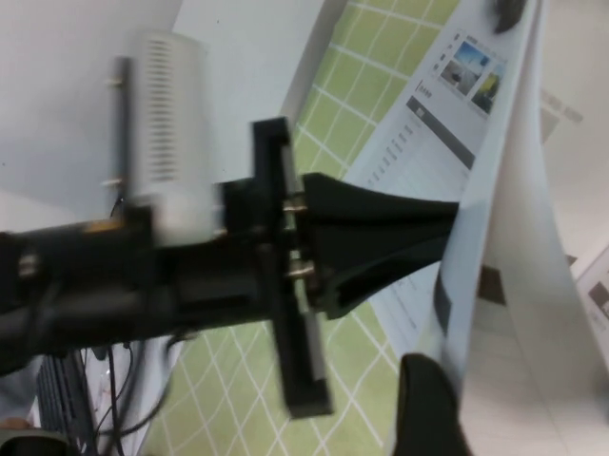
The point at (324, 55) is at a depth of 22.8 inches.
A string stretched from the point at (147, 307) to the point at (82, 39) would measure 43.1 inches.
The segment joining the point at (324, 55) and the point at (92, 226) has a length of 15.0 inches.
